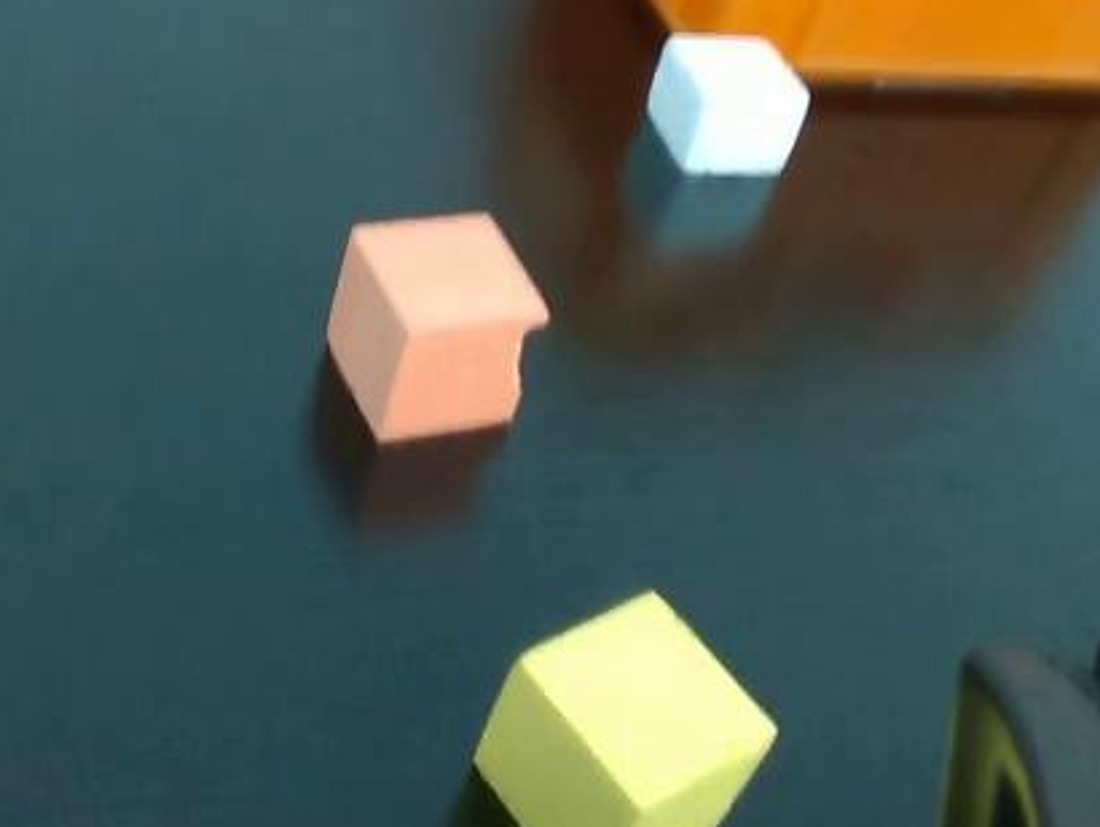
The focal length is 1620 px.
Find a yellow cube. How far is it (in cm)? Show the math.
Pixel: (626, 739)
Edge pixels: (517, 823), (718, 662)
Size in pixels = sqrt((718 - 517)^2 + (823 - 662)^2) = 258 px
Physical size: about 5.0 cm
Distance from the camera = focal length * physical size / size in pixels = 1620 * 5.0 / 258 = 31.4 cm
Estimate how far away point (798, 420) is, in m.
0.43
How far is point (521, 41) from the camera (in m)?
0.54
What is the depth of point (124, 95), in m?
0.47
